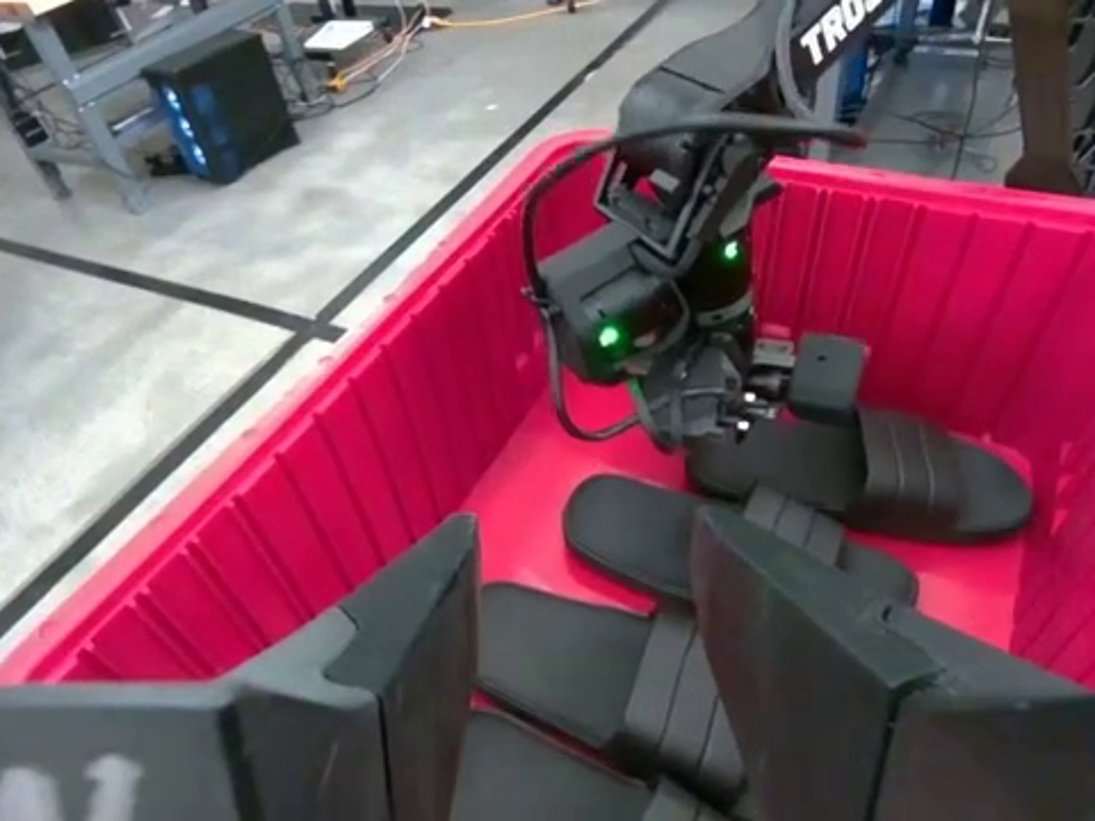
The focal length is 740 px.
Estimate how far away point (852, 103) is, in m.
2.021
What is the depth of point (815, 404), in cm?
46.8
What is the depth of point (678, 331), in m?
0.436
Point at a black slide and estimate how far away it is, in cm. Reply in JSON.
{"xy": [881, 470], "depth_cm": 51.4}
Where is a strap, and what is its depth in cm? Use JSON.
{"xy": [674, 740], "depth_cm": 40.7}
